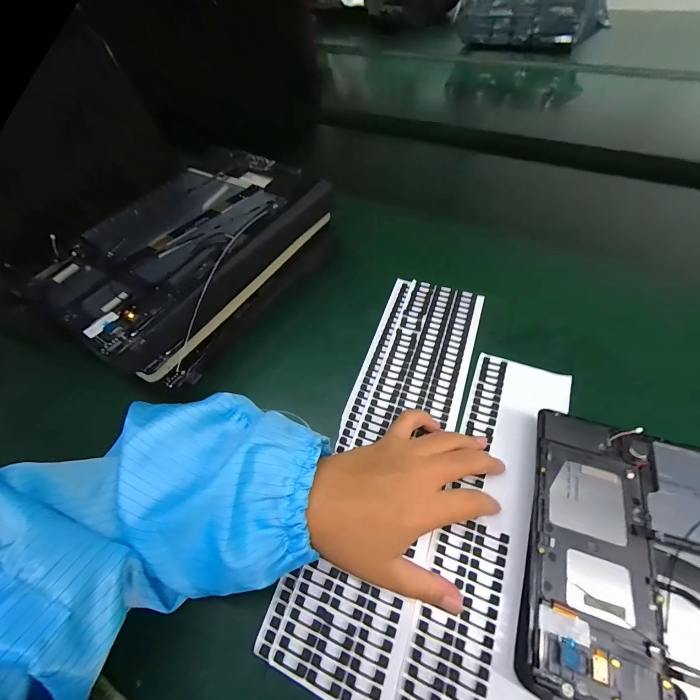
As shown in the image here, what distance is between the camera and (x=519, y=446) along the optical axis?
0.246m

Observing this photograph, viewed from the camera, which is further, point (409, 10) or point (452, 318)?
point (409, 10)

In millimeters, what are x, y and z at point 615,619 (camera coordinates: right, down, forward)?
(137, 139, 171)

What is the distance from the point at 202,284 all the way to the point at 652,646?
1.109 ft

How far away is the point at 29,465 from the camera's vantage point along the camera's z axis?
0.204 m

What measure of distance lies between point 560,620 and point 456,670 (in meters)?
0.063

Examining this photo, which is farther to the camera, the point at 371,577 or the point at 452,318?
the point at 452,318

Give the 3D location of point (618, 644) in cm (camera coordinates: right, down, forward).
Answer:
(13.3, 14.6, 16.4)

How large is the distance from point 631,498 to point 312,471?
0.193 m

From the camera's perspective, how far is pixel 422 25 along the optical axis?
0.948m

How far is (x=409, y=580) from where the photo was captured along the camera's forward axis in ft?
0.614

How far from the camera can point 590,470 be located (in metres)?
0.211

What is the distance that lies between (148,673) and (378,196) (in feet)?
1.442

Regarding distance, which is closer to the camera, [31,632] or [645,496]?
[31,632]

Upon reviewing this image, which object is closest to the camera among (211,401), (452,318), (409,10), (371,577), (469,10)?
(371,577)

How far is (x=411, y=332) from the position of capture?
1.001ft

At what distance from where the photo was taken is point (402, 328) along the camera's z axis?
1.013 feet

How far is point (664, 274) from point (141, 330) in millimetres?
676

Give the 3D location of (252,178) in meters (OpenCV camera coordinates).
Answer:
(-0.099, -0.174, 0.335)

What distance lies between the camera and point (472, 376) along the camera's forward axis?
0.280 m

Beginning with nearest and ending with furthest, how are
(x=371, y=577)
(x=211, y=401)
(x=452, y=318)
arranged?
(x=371, y=577) < (x=211, y=401) < (x=452, y=318)

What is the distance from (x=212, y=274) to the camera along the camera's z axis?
255 millimetres

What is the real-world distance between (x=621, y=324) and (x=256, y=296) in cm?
55.5
